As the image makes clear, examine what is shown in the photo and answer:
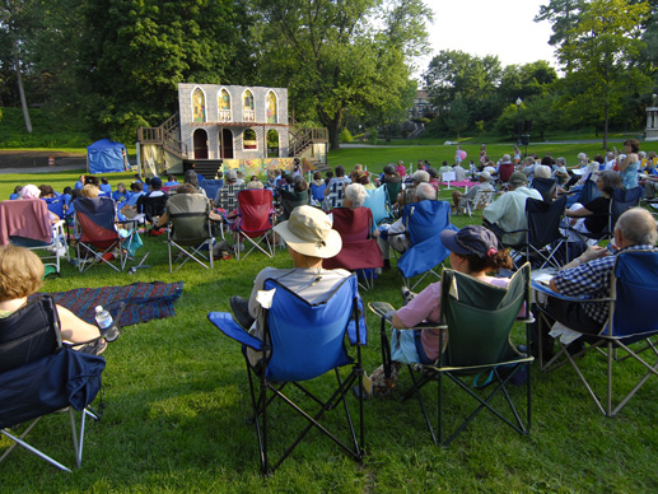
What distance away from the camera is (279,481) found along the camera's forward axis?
8.73 ft

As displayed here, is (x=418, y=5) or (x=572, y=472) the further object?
(x=418, y=5)

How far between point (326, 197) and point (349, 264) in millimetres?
3479

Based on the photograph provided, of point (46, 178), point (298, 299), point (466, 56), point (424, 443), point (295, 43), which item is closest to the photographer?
point (298, 299)

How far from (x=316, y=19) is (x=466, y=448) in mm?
38040

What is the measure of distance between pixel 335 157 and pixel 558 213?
3153 centimetres

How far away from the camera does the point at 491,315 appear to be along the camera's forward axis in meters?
2.78

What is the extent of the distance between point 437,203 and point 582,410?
2.91m

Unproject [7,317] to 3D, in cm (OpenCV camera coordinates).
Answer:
(-156, 34, 232)

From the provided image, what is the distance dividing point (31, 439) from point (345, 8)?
124 ft

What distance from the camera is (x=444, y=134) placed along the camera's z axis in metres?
54.7

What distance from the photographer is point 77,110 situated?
32.7 meters

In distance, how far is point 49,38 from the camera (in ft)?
106

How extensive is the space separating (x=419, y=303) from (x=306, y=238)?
0.76m

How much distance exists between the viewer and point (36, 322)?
244 centimetres

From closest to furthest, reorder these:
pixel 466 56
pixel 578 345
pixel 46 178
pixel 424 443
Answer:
1. pixel 424 443
2. pixel 578 345
3. pixel 46 178
4. pixel 466 56

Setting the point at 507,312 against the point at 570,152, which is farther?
the point at 570,152

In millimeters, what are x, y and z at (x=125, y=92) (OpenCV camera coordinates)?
(-12252, -9296, 29162)

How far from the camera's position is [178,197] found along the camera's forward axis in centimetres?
641

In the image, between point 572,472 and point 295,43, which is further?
point 295,43

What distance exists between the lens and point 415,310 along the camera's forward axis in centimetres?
290

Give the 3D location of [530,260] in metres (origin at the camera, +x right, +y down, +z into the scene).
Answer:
(2.47, 0.16, 6.22)

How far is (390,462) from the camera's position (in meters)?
2.83
